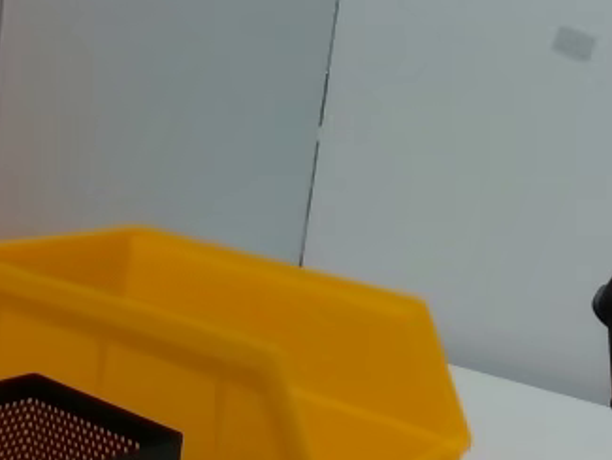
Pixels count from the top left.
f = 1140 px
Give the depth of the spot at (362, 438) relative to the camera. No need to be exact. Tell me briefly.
579 mm, roughly.
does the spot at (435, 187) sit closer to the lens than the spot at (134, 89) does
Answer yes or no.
no
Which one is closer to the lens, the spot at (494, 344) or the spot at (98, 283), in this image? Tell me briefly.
The spot at (98, 283), it seems.
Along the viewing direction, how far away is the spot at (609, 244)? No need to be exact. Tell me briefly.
About 895 mm from the camera.
